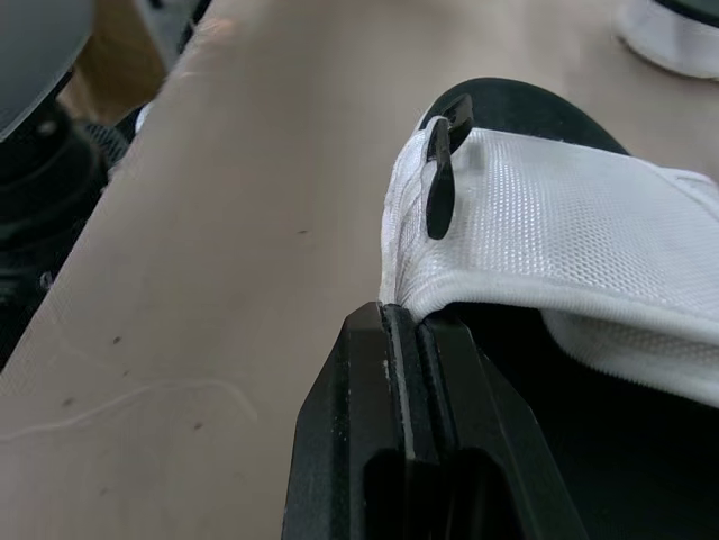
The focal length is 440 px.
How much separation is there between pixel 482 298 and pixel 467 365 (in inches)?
0.68

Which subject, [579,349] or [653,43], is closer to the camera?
[579,349]

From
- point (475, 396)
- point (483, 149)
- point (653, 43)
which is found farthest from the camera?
point (653, 43)

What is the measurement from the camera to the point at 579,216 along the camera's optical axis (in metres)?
0.101

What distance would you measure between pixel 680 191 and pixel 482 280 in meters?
0.096

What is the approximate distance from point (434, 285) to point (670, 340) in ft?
0.162

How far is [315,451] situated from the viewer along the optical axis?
0.057 m

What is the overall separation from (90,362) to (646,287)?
14.2 cm

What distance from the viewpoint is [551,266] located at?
8.4cm

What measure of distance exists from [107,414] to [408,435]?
0.102 meters

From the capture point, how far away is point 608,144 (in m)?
0.162

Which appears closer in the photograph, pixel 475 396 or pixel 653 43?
pixel 475 396

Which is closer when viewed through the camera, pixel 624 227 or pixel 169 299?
pixel 624 227

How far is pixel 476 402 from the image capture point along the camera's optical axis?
62mm

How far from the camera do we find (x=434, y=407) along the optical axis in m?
0.063

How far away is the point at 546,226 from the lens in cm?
9.4

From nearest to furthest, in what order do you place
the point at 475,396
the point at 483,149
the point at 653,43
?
the point at 475,396, the point at 483,149, the point at 653,43

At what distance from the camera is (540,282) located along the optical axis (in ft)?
0.264

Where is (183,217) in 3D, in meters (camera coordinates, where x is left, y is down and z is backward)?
(0.068, -0.020, -0.166)

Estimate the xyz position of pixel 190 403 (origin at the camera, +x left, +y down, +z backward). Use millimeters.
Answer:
(48, 37, -123)

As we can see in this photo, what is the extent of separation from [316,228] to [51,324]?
0.091m

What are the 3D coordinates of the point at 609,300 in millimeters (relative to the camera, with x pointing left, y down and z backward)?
(-45, 5, -79)

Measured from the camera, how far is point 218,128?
198 mm
